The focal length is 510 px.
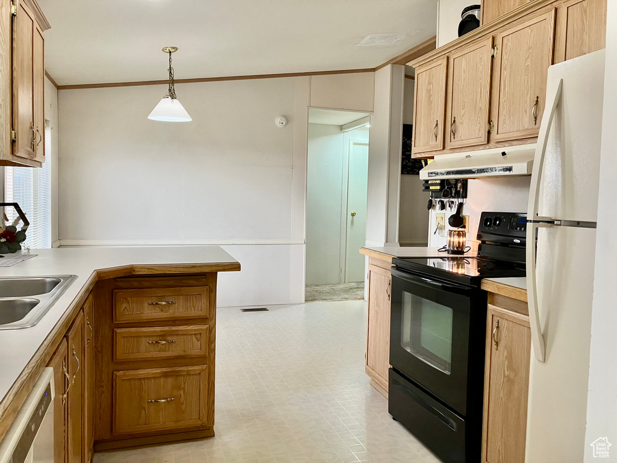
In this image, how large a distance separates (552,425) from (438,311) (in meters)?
0.82

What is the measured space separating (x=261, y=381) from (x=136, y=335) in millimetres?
1185

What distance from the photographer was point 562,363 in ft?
5.24

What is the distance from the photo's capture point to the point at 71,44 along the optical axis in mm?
3617

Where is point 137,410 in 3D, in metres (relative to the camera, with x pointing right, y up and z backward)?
(-0.81, -0.85, -2.40)

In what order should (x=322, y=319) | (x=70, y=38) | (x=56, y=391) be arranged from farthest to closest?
(x=322, y=319)
(x=70, y=38)
(x=56, y=391)

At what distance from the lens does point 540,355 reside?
1.69 m

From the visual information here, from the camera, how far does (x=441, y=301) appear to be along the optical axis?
2338mm

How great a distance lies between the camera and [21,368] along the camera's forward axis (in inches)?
39.1

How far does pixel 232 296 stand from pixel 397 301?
3080mm

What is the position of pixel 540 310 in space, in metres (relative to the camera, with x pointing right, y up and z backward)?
(0.78, -0.26, -1.69)

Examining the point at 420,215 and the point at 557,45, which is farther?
the point at 420,215

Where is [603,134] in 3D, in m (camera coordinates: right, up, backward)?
(0.70, 0.23, -1.19)

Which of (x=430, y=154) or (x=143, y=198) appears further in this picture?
(x=143, y=198)

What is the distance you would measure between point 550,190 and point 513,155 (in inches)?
36.8

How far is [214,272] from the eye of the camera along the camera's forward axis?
97.1 inches

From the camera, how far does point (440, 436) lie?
2.35 meters

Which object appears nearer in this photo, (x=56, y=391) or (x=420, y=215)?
(x=56, y=391)

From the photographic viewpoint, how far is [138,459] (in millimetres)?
2328

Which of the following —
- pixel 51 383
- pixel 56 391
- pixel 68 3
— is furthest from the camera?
pixel 68 3

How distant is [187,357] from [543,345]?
5.22ft

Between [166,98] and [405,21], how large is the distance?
193cm

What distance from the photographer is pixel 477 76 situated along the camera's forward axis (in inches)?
110
